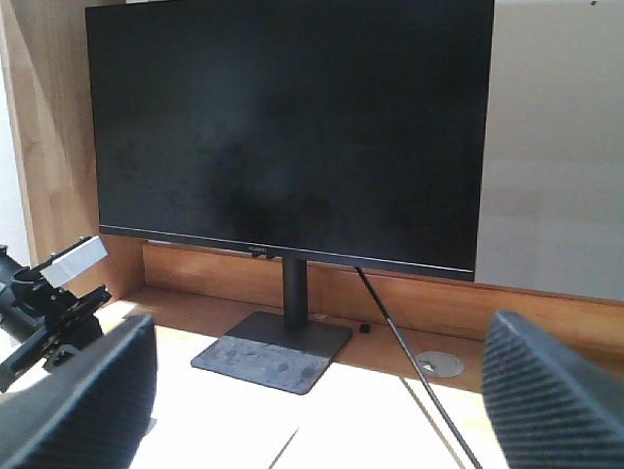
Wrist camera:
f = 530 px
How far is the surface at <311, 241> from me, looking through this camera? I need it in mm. 645
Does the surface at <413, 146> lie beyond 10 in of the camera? yep
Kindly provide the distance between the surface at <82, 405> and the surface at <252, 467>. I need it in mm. 486
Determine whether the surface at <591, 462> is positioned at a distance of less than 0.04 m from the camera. nope
